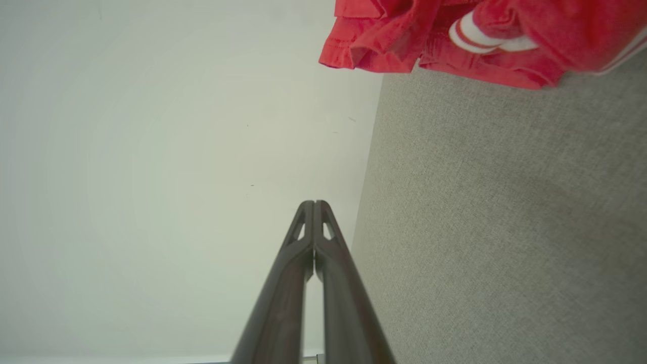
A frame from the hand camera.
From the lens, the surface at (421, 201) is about 22.5 cm away.
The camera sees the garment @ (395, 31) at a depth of 10.9 cm.
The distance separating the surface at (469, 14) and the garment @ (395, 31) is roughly 3.1 cm.
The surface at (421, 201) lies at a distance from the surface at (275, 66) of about 40.7 cm.
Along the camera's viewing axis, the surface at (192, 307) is 82.4 cm out.
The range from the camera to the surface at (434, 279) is 20.4 cm.
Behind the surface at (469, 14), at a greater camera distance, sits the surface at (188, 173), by 48.0 cm.
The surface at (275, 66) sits 49.1 cm from the camera.
